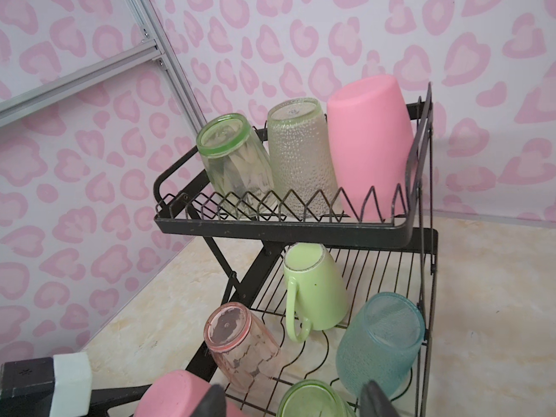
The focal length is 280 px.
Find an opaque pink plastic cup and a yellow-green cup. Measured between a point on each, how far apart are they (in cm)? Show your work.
Opaque pink plastic cup: at (367, 112), depth ≈ 22.2 cm
Yellow-green cup: at (316, 289), depth ≈ 36.4 cm
Offset in the image plane ≈ 15.6 cm
Depth offset = 36.4 − 22.2 = 14.2 cm
Total distance = √(offset in the image plane² + depth offset²) = √(15.6² + 14.2²) = 21.1 cm
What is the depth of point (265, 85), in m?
0.614
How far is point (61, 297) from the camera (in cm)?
61.9
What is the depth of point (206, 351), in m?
0.399
